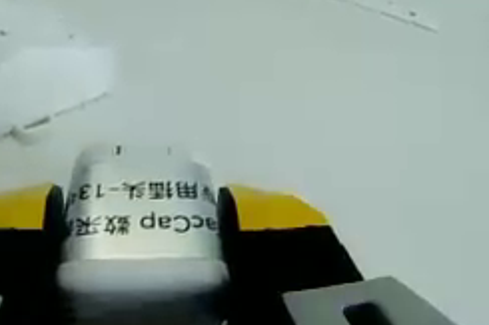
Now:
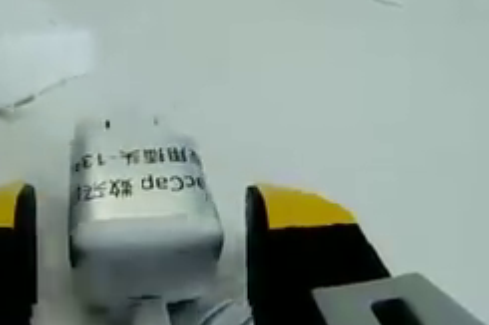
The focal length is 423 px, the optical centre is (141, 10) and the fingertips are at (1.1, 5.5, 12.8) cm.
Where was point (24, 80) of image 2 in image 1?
[39, 99]
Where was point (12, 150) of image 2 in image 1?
[23, 169]
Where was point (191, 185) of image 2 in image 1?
[199, 226]
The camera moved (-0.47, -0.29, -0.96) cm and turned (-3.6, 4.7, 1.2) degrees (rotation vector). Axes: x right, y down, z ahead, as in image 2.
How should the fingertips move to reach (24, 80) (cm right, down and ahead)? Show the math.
Match in image 1: (39, 99)
Lens distortion: small
Corrected for the turn = (39, 99) rotated by (3.6, -4.7, -1.2) degrees = (5, 76)
Disparity in x = 5 − 24 = -19 px
Pixels from centre = 5 − 141 = -136 px
Depth = (focal length × move right − pixels from centre × move ahead) ÷ disparity = (423 × (-0.47) − (-136) × (-0.96)) ÷ (-19) = (-198.81 − 130.56) ÷ (-19) = -329.37 ÷ (-19) = 17.3 cm
Right of the camera ≈ -5.0 cm
Down from the camera ≈ 3.0 cm
From the fingertips = (right, down, depth) − fingertips = (-5.0, 3.0, 17.3) − (1.1, 5.5, 12.8) = (-6.1, -2.5, 4.5) cm
Between the fingers? no
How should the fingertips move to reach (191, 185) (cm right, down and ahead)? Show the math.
Match in image 1: (199, 226)
Lens distortion: too large to triangulate
Depth ≈ 9.4 cm
Right of the camera ≈ 1.2 cm
Down from the camera ≈ 4.2 cm
From the fingertips = (right, down, depth) − fingertips = (1.2, 4.2, 9.4) − (1.1, 5.5, 12.8) = (0.1, -1.3, -3.4) cm
Between the fingers? maybe
